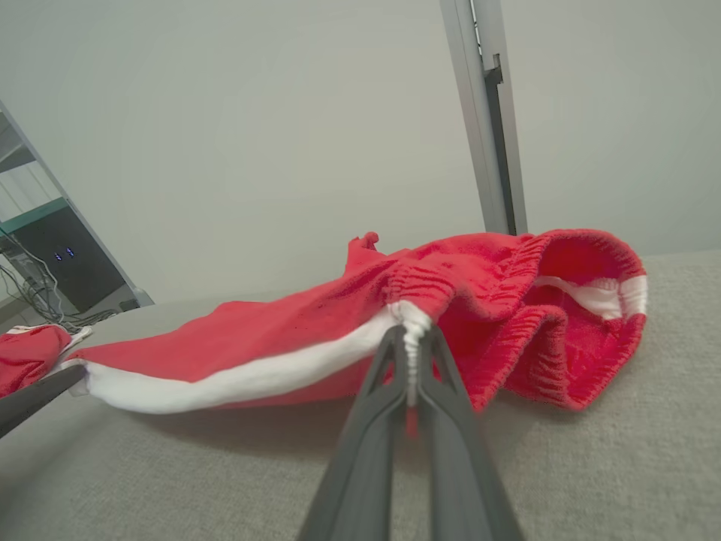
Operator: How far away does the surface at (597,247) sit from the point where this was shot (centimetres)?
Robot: About 16.3 centimetres
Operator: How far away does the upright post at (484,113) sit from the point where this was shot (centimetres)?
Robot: About 52.8 centimetres
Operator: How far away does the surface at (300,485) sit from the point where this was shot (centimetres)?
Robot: About 16.5 centimetres
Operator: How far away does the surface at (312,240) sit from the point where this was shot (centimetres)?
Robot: About 76.6 centimetres
